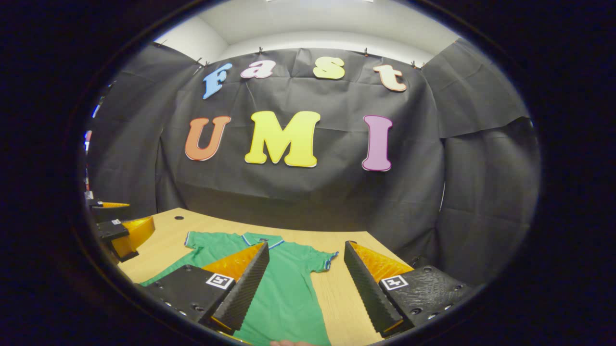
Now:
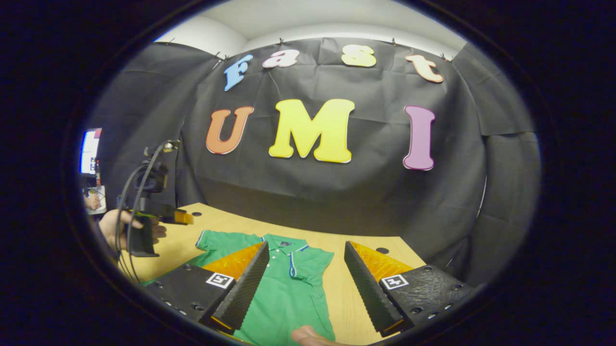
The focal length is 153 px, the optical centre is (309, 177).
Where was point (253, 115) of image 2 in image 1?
[230, 124]
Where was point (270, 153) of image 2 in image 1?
[246, 159]
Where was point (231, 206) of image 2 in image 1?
[210, 210]
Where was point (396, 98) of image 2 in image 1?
[358, 108]
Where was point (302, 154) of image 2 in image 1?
[274, 161]
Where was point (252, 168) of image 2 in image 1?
[229, 173]
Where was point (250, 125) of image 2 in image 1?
[227, 133]
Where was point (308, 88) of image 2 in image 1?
[280, 100]
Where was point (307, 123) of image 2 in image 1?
[279, 133]
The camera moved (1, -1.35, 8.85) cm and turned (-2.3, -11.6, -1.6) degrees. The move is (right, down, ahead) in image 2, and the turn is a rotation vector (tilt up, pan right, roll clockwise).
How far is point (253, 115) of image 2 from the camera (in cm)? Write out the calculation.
Match in image 1: (230, 124)
Lens distortion: too large to triangulate
Depth by eye ≈ 67.6 cm
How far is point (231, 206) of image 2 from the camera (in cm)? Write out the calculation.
Match in image 1: (210, 210)
Lens distortion: too large to triangulate
Depth by eye ≈ 70.3 cm
